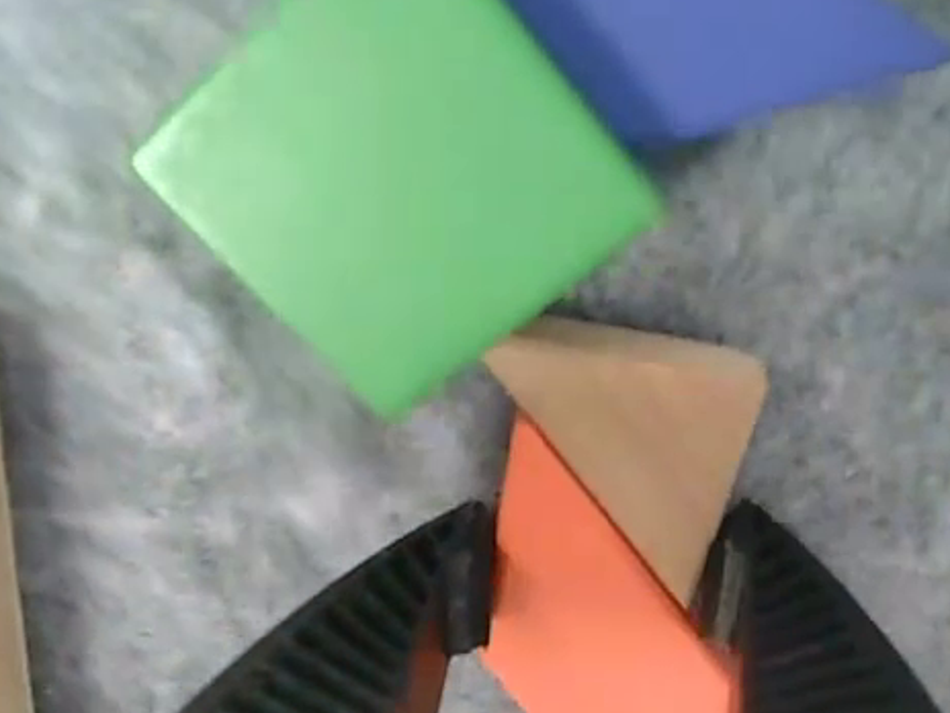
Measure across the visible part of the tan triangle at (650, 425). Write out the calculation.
Actual span ≈ 2.3 cm
Endpoints: (582, 482), (741, 351)
Apparent span = √((741 - 582)² + (482 - 351)²) = 206 px
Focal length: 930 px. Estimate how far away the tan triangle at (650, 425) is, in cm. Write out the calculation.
Distance from the camera = focal length × actual span / apparent span = 930 × 2.3 / 206 = 10.4 cm
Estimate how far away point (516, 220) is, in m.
0.083
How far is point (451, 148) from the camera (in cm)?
8.0
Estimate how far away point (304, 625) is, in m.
0.097
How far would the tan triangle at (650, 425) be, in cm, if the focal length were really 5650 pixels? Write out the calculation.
Distance from the camera = focal length × actual span / apparent span = 5650 × 2.3 / 206 = 63.1 cm
